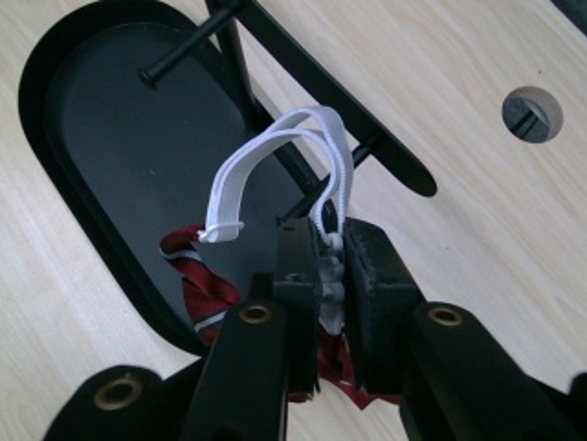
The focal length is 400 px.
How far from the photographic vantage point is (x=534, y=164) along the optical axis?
0.316m

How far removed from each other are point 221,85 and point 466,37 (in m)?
0.210

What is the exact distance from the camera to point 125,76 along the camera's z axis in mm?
326

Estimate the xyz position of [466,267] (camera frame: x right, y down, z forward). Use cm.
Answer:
(13.0, 3.5, 30.1)

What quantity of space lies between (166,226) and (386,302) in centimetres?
25.6

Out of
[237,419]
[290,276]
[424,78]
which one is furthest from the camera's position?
[424,78]

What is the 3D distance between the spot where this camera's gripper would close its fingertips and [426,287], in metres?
0.211

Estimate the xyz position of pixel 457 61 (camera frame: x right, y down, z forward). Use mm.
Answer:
(137, -132, 332)

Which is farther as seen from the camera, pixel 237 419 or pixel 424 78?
pixel 424 78

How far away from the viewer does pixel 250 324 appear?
6.8 centimetres

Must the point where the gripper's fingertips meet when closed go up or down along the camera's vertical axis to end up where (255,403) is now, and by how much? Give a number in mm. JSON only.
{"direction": "down", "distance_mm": 17}

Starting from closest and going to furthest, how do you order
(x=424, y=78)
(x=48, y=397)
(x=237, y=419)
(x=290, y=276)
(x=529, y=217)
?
(x=237, y=419)
(x=290, y=276)
(x=48, y=397)
(x=529, y=217)
(x=424, y=78)

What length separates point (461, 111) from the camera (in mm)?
324

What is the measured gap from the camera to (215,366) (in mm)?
58

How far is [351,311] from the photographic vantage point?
3.52 inches

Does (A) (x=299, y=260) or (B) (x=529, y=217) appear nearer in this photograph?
(A) (x=299, y=260)

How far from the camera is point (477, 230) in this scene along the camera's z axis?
1.003ft

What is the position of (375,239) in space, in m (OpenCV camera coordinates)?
(0.019, 0.004, 0.093)

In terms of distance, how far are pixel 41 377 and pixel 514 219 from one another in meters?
0.372

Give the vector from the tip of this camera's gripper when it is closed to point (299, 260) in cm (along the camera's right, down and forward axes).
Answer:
(-0.6, 0.2, -2.7)

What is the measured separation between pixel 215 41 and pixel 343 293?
281mm

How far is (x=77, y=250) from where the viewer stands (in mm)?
302

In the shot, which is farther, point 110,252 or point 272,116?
point 272,116

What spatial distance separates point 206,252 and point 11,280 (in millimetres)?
150

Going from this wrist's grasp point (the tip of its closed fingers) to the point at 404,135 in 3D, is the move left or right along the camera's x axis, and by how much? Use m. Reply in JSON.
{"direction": "right", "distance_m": 0.082}

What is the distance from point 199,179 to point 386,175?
0.480ft

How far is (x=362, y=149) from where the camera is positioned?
0.354 ft
